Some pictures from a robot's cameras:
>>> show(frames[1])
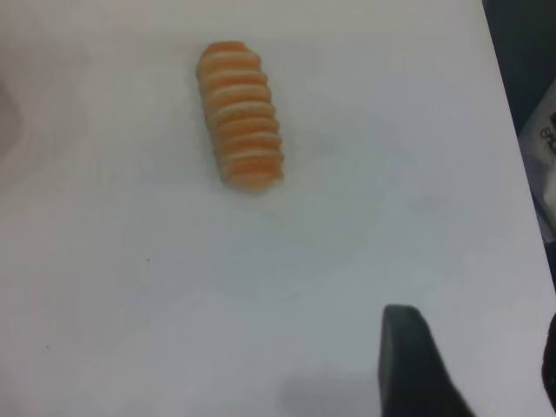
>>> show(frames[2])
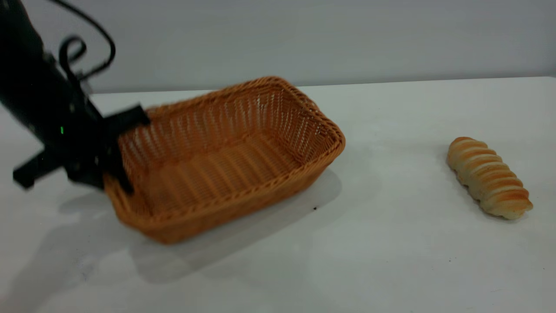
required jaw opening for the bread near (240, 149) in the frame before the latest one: 6 cm
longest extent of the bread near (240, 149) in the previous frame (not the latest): 15 cm
